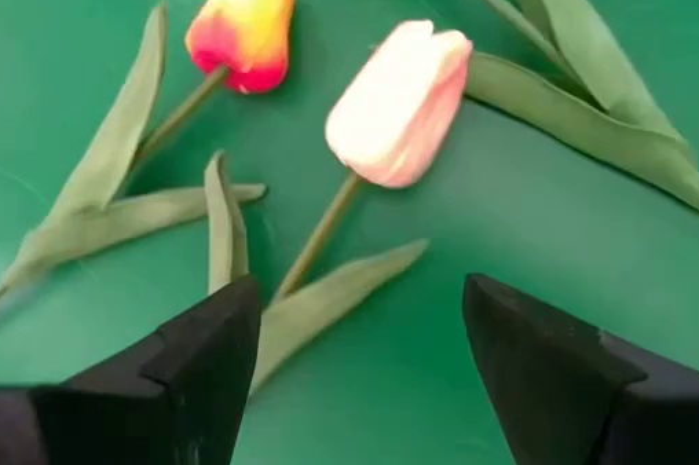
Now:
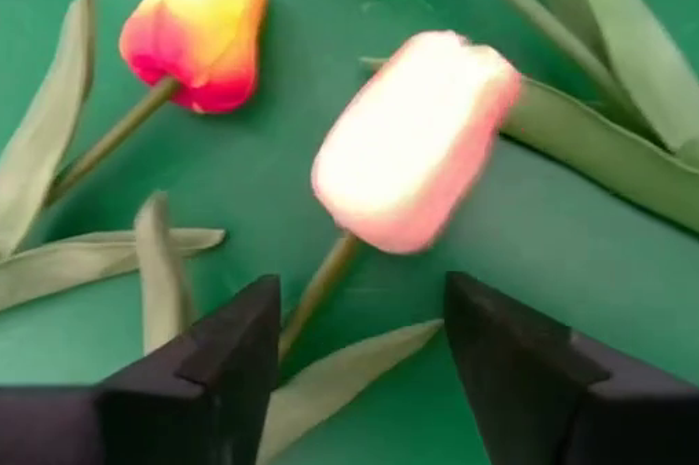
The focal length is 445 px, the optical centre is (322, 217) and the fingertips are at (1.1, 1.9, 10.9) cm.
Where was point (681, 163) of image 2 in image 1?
[611, 117]
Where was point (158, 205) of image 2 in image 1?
[220, 163]
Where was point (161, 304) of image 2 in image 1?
[218, 246]
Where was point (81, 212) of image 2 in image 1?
[159, 172]
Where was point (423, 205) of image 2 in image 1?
[406, 149]
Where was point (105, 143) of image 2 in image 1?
[175, 118]
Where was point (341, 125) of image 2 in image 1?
[347, 94]
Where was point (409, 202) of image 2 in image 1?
[396, 147]
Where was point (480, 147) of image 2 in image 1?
[446, 105]
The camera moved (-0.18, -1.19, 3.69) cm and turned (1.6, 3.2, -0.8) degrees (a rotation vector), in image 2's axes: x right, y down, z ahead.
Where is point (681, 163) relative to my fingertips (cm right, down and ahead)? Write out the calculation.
Match in image 1: (611, 117)
Lens distortion: small
Corrected for the turn = (611, 117) rotated by (-1.6, -3.2, 0.8) degrees = (577, 137)
Disparity in x = 577 - 681 = -104 px
Pixels from centre = 577 - 322 = 255 px
Depth = (focal length · move right - pixels from centre · move ahead) / disparity = (445 · (-0.18) - 255 · 3.69) / (-104) = (-80.1 - 940.95) / (-104) = -1021.05 / (-104) = 9.8 cm
Right of the camera = (x - centre x) · depth / focal length = (681 - 322) · 9.8 / 445 = 7.9 cm
Down from the camera = (y - centre y) · depth / focal length = (163 - 217) · 9.8 / 445 = -1.2 cm
Offset = (right, down, depth) - fingertips = (7.9, -1.2, 9.8) - (1.1, 1.9, 10.9) = (6.8, -3.1, -1.1) cm
If I closed now, would that point be between the fingertips? no
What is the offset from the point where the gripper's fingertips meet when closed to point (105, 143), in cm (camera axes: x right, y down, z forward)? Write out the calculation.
Match in image 1: (175, 118)
Lens distortion: small
Corrected for the turn = (175, 118) rotated by (-1.6, -3.2, 0.8) degrees = (149, 127)
Disparity in x = 149 - 105 = 44 px
Pixels from centre = 149 - 322 = -173 px
Depth = (focal length · move right - pixels from centre · move ahead) / disparity = (445 · (-0.18) - (-173) · 3.69) / 44 = (-80.1 - (-638.37)) / 44 = 558.27 / 44 = 12.7 cm
Right of the camera = (x - centre x) · depth / focal length = (105 - 322) · 12.7 / 445 = -6.2 cm
Down from the camera = (y - centre y) · depth / focal length = (143 - 217) · 12.7 / 445 = -2.1 cm
Offset = (right, down, depth) - fingertips = (-6.2, -2.1, 12.7) - (1.1, 1.9, 10.9) = (-7.3, -4.0, 1.8) cm
If I closed now, would that point be between the fingertips? no
